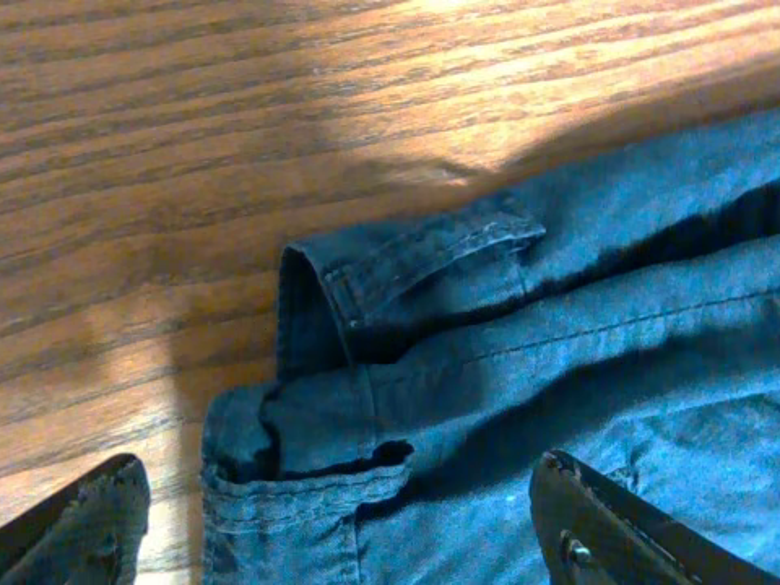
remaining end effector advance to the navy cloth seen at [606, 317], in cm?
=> 3.1cm
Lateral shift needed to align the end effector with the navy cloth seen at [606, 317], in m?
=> 0.059m right
